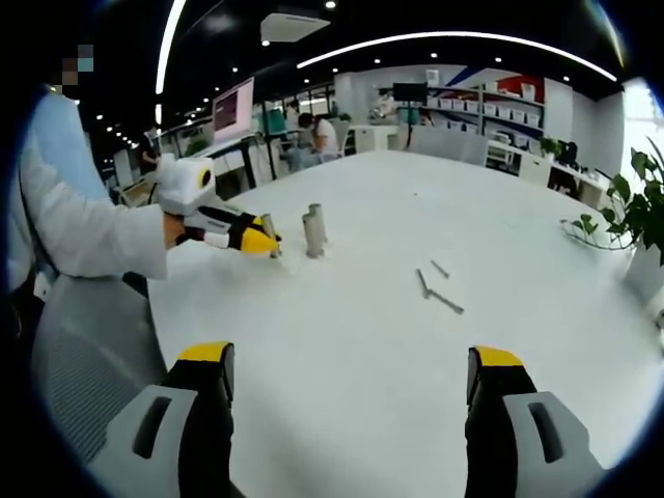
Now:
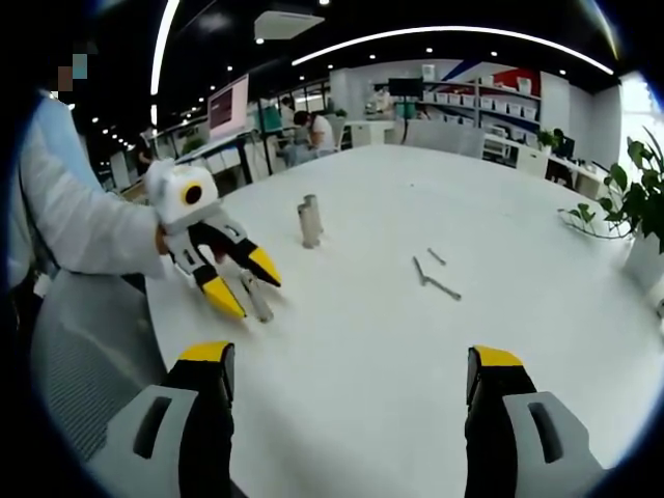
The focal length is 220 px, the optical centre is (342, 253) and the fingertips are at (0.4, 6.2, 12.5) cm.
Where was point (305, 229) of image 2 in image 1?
[309, 239]
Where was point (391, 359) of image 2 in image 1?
[393, 370]
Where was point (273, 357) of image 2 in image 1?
[273, 359]
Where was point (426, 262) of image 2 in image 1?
[430, 274]
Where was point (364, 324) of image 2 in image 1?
[366, 335]
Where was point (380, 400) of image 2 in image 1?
[381, 408]
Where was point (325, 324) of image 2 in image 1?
[327, 333]
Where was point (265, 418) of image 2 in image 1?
[264, 419]
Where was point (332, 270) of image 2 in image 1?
[335, 280]
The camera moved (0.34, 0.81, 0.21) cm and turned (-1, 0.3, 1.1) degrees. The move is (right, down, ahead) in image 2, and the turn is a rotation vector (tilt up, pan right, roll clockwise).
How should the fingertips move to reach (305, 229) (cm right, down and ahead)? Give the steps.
In image 1: (309, 239)
Lens distortion: small
Without the rotation = (309, 239) rotated by (1, -0.3, -1.1) degrees = (307, 236)
Disparity in y = 236 - 229 = 7 px, too small to triangulate
Estimated depth ≈ 31.1 cm
Right of the camera ≈ -5.4 cm
Down from the camera ≈ -3.3 cm
From the fingertips = (right, down, depth) - fingertips = (-5.4, -3.3, 31.1) - (0.4, 6.2, 12.5) = (-5.8, -9.5, 18.6) cm
Between the fingers? no
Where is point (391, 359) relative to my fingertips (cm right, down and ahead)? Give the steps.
In image 1: (393, 370)
Lens distortion: too large to triangulate
Estimated depth ≈ 17.4 cm
Right of the camera ≈ 4.3 cm
Down from the camera ≈ 9.3 cm
From the fingertips = (right, down, depth) - fingertips = (4.3, 9.3, 17.4) - (0.4, 6.2, 12.5) = (3.9, 3.1, 4.9) cm
Between the fingers? no
